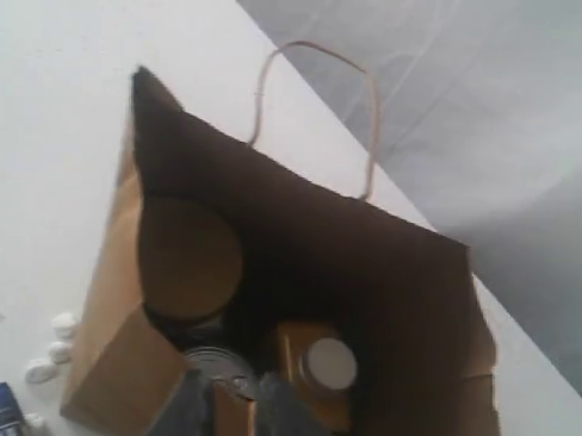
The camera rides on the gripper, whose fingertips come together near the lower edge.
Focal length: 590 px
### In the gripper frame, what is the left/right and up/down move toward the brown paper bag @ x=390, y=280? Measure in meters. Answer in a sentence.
Move the gripper 0.119 meters to the right and 0.087 meters down.

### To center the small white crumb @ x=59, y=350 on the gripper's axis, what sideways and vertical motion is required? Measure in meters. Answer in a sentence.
It's 0.141 meters to the left and 0.172 meters down in the gripper's frame.

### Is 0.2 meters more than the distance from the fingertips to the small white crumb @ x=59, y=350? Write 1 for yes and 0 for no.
0

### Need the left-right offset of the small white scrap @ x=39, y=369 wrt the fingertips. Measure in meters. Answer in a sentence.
The side-to-side move that centers the gripper on the small white scrap @ x=39, y=369 is 0.154 meters to the left.

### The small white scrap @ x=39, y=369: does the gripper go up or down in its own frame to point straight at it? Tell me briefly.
Move the gripper down.

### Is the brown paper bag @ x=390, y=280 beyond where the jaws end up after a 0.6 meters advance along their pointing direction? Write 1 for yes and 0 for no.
0

